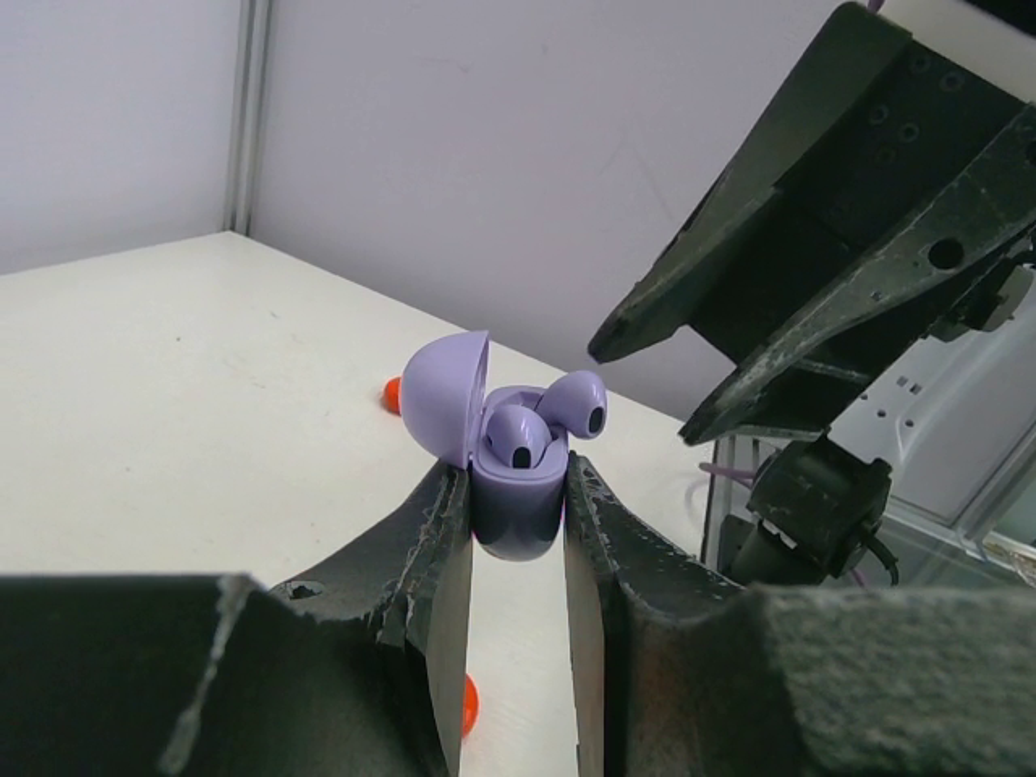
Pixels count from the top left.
> What's the distance from my viewpoint to the pale purple charging case? Report lengths in mm.
128
> Could you tell me the width of the purple earbud at (573, 403)? Report lengths in mm.
14
